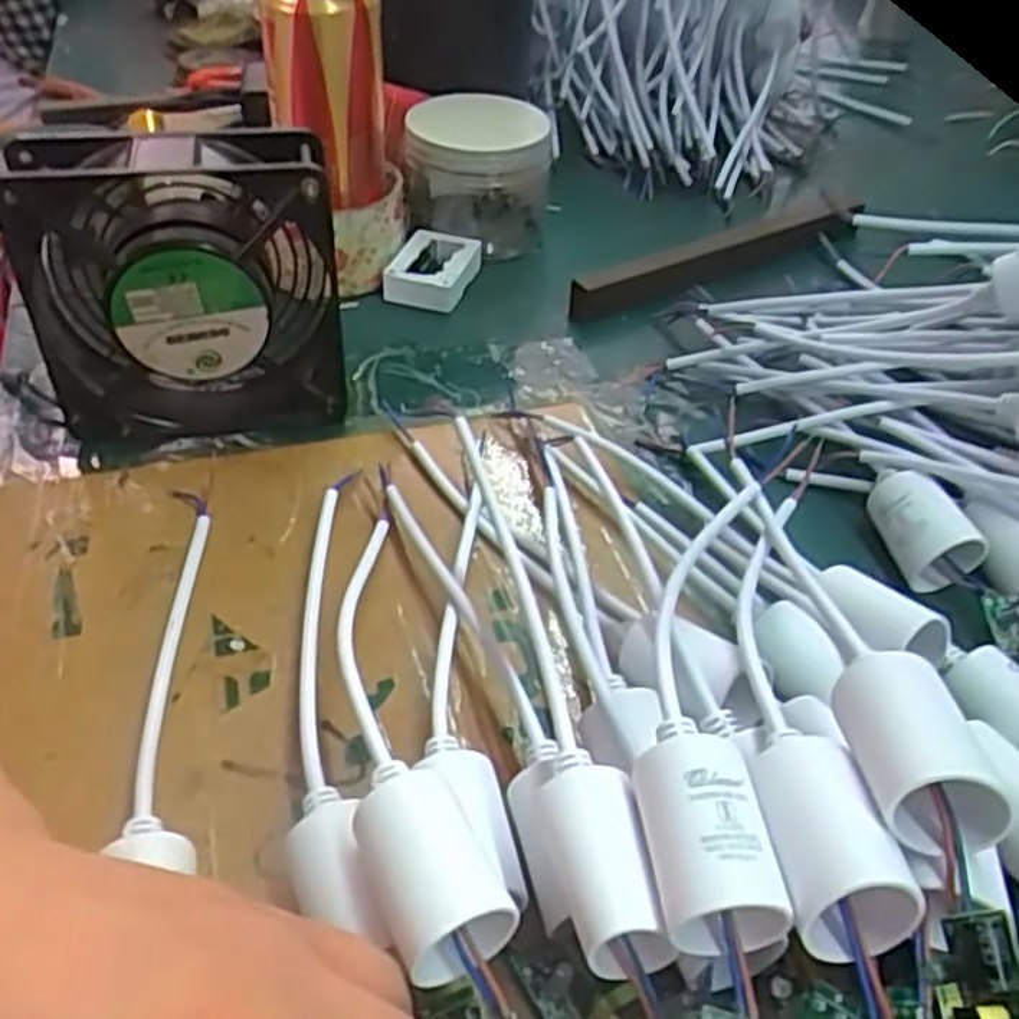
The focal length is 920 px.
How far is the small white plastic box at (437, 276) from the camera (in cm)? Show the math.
Endpoints: (389, 263), (474, 279)
Physical size ≈ 4.9 cm
Size in the image = √((474 − 389)² + (279 − 263)²) = 86 px
Distance from the camera = focal length × physical size ÷ size in the image = 920 × 4.9 ÷ 86 = 52.4 cm
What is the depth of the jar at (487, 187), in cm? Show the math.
Endpoints: (484, 93), (485, 257)
Physical size ≈ 9.7 cm
Size in the image = √((485 − 484)² + (257 − 93)²) = 164 px
Distance from the camera = focal length × physical size ÷ size in the image = 920 × 9.7 ÷ 164 = 54.4 cm
